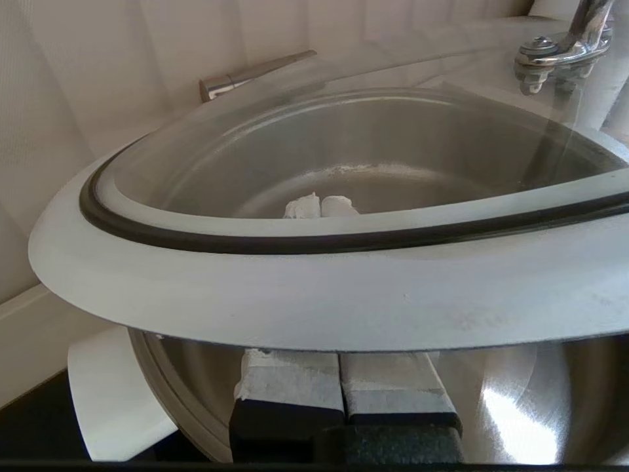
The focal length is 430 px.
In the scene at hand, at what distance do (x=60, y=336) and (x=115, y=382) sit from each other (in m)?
0.167

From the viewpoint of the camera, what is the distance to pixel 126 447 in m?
0.198

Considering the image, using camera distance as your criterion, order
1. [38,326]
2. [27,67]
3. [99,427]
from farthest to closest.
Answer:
[38,326] → [27,67] → [99,427]

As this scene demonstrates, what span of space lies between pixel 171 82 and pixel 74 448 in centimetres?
27.9

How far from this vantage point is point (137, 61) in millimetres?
306

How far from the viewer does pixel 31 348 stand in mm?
328

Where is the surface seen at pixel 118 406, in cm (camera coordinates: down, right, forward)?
(8.5, -9.7, 20.2)

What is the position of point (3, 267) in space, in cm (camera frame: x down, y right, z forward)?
(2.5, -24.5, 31.5)

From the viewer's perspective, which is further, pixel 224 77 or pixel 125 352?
pixel 224 77

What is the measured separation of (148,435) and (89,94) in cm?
23.6

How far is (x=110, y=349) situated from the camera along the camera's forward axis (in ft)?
0.728

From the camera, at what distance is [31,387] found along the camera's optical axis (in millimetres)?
307

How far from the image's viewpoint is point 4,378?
1.022 ft

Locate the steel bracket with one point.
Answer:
(252, 75)

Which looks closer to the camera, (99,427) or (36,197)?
(99,427)

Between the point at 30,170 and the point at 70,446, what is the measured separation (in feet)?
0.647

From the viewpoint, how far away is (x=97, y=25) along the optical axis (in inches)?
10.79

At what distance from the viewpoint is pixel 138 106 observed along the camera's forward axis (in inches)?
12.87
